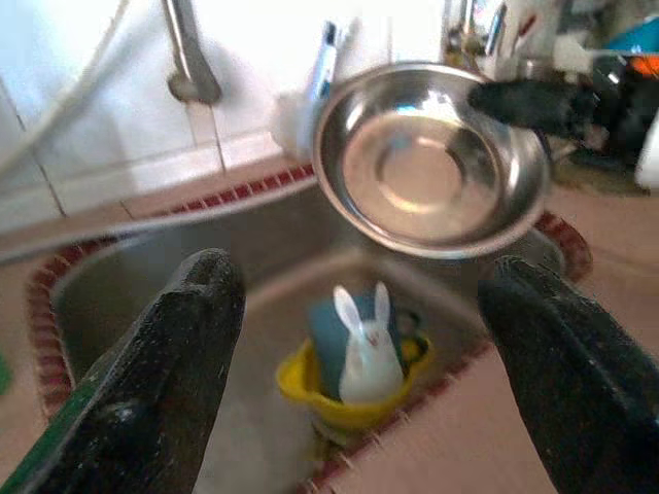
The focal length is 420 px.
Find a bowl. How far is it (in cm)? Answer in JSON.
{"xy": [438, 180], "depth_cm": 28.5}
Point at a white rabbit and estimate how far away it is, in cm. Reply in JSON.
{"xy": [372, 376], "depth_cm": 34.8}
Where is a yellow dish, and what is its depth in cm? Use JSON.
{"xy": [299, 373], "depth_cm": 38.4}
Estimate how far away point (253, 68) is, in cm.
51.4
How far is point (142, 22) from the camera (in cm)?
41.9
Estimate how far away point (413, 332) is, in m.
0.413
